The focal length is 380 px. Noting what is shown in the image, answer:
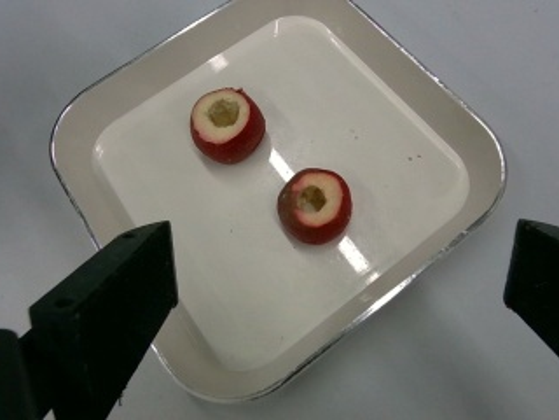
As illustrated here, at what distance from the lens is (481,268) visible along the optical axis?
14.6cm

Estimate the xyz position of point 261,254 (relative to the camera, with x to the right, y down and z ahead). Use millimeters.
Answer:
(-7, 18, 157)

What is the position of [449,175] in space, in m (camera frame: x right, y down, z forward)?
(0.073, -0.015, 0.157)

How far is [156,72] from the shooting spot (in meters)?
0.185

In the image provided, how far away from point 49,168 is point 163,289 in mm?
135

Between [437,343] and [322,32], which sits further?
[322,32]

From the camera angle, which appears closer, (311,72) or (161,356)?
(161,356)

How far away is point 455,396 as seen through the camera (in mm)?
132

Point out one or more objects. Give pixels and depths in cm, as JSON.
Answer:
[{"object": "tray", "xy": [476, 139], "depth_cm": 14.8}]

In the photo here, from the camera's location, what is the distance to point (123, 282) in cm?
7.1

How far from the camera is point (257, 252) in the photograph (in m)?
0.157

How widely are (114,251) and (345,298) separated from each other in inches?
3.70

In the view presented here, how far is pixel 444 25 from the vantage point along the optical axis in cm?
18.6

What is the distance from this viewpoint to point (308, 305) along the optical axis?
5.79 inches

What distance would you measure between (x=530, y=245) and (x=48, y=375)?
92 mm

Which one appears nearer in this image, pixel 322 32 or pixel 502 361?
pixel 502 361

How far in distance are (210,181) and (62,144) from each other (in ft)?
0.217

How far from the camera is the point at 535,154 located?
6.22 inches
